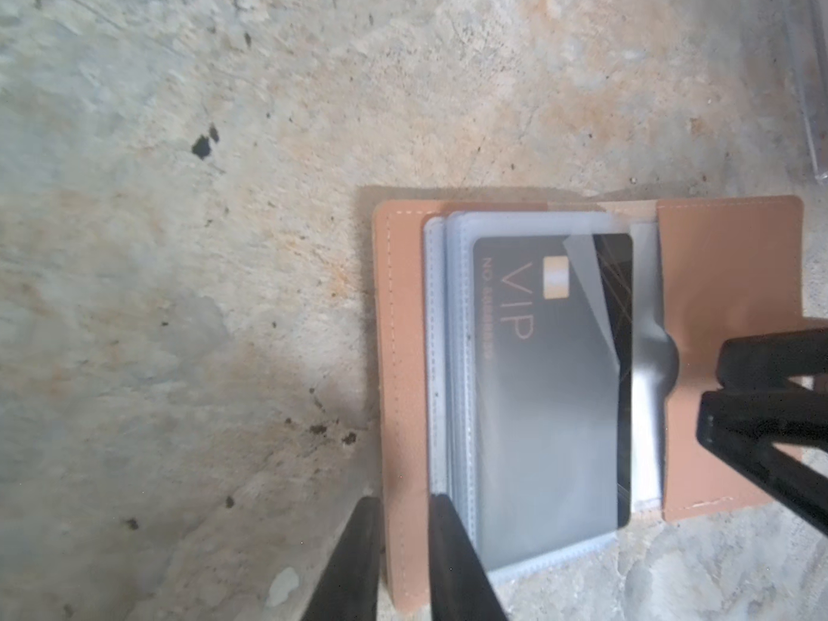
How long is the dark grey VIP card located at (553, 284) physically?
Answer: 85mm
